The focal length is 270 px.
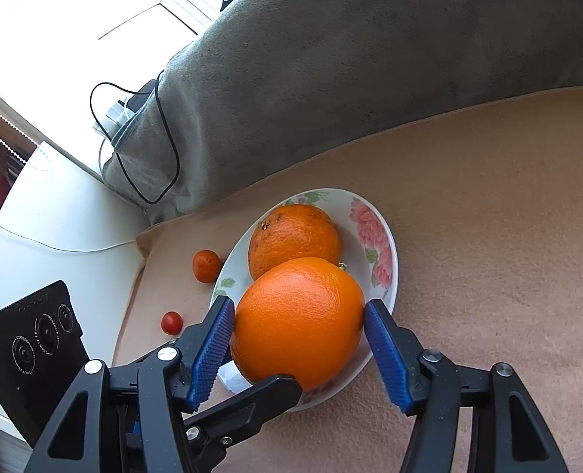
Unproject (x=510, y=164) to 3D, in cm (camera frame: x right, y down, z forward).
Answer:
(15.5, -5.1, 13.5)

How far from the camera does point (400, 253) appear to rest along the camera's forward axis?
17.4cm

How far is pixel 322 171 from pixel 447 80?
15.2cm

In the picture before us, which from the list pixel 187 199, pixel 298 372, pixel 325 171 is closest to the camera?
pixel 298 372

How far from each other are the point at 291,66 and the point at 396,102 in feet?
0.307

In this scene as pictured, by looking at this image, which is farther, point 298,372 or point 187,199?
point 187,199

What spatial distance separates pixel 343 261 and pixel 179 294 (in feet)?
0.905

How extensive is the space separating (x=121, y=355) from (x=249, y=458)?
41.7 centimetres

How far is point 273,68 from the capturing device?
0.184 meters

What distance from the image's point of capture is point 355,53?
159 mm

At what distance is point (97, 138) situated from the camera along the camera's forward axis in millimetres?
459

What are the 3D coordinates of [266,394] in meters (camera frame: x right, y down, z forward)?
(-0.010, 0.064, 0.093)

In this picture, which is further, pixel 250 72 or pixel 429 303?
pixel 250 72

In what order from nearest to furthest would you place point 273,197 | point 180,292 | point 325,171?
point 325,171 < point 273,197 < point 180,292

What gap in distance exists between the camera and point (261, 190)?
1.069 ft

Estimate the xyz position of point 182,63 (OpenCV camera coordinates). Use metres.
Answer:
(-0.106, -0.166, 0.199)

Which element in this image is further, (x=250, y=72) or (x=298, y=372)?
(x=250, y=72)

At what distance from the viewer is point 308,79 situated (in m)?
0.189

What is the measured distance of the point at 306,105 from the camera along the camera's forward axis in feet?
0.700

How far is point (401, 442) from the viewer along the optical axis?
0.107 m

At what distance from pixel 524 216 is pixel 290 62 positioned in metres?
0.202

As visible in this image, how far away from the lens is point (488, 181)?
0.145 metres

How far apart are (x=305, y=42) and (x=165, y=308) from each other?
39.9 cm
